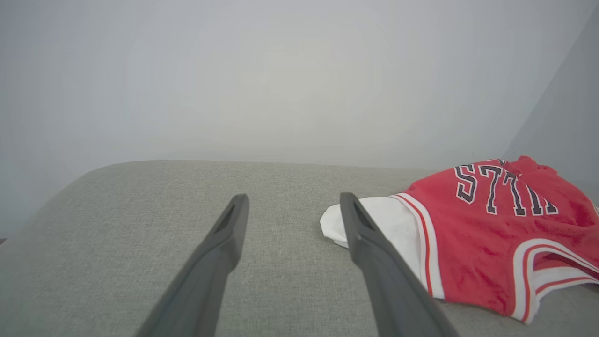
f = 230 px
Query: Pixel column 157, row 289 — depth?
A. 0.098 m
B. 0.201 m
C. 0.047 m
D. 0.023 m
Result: B.
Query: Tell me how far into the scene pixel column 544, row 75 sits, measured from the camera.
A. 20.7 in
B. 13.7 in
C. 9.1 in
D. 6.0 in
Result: A.
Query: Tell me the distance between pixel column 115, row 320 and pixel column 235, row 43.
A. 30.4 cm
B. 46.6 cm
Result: B.
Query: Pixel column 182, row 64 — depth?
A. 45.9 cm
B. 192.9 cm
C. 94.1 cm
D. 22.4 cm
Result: A.
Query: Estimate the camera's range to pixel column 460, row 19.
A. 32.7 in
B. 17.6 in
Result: B.
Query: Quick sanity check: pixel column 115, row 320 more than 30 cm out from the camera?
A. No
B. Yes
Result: A.
